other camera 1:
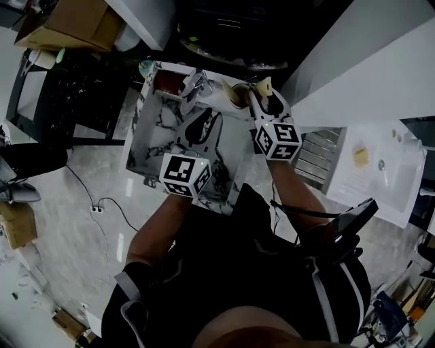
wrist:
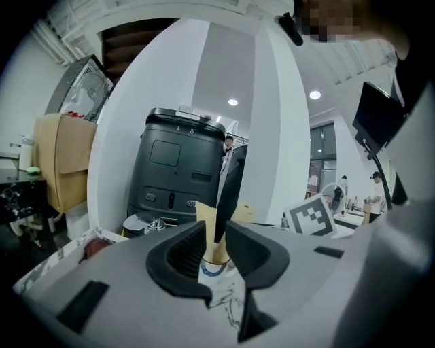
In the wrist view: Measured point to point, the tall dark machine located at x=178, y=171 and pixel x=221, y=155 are 29.2 cm apart.
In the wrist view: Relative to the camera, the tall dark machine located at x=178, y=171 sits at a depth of 52.8 cm.
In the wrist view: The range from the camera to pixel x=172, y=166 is 51.9 cm.
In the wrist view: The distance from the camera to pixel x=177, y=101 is 139.5 cm.
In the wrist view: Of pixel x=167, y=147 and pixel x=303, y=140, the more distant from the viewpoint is pixel x=167, y=147.
